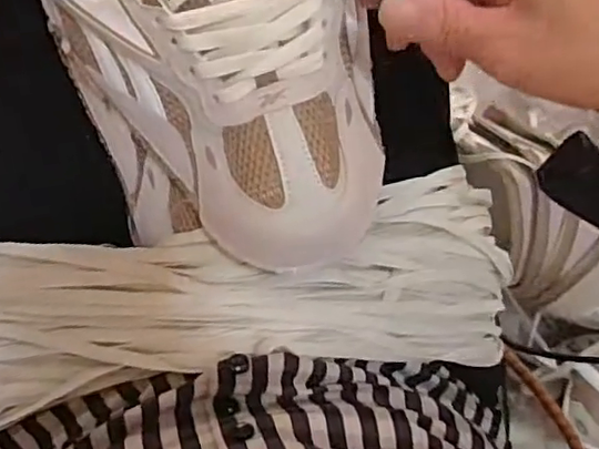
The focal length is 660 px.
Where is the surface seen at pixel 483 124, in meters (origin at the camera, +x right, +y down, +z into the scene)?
(0.180, -0.098, 0.688)

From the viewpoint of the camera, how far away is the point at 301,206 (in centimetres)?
31.8

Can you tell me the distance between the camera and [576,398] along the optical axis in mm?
632

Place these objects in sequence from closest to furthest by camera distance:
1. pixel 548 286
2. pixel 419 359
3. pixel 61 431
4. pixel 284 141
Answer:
pixel 284 141 < pixel 61 431 < pixel 419 359 < pixel 548 286

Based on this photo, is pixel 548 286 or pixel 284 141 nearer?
pixel 284 141

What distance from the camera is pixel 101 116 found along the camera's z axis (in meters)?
0.369

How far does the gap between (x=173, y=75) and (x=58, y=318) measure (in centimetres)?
14.5

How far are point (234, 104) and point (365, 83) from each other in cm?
7.8

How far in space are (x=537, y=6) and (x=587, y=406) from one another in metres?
0.464

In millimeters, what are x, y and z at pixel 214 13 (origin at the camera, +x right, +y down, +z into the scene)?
(-39, -93, 298)

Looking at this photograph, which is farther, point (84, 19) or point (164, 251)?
point (164, 251)

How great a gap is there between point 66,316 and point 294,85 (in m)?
0.171

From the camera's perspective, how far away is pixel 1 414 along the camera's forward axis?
35.1 centimetres

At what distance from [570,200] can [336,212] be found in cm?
13.1

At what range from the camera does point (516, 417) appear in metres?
0.725

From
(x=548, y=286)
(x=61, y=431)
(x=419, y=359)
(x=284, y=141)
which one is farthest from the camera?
(x=548, y=286)

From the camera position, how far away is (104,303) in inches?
13.66

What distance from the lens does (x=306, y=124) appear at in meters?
0.318

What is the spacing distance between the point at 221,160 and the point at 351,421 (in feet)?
0.473

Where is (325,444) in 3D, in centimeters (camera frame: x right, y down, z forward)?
(1.1, 10.4, 30.8)

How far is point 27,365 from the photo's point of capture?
351 millimetres

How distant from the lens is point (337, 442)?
0.313 metres
